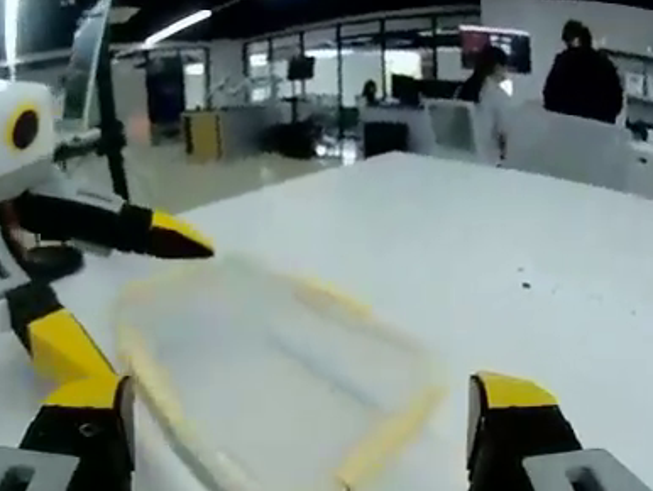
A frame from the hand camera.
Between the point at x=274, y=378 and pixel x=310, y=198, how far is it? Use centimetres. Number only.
42.4
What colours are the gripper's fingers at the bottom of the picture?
They are black and yellow.
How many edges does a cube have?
Twelve edges
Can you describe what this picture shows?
A robot's gripper is over a white table with a blurry, see-through object with yellowish edges on it, while another robot arm reaches in from the left and people are visible in an office-like room behind.
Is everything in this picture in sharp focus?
No, the picture is rather soft, and the see-through object on the table looks especially blurry.
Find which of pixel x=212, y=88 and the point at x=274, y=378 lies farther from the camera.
pixel x=212, y=88
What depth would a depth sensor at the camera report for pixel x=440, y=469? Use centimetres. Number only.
16.5
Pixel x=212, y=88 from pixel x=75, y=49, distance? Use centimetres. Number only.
459.6
